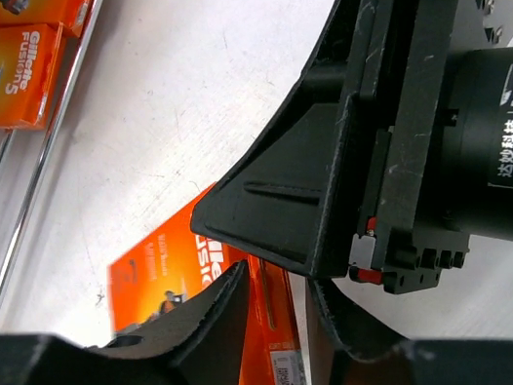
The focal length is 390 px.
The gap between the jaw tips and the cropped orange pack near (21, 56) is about 37.9 centimeters.
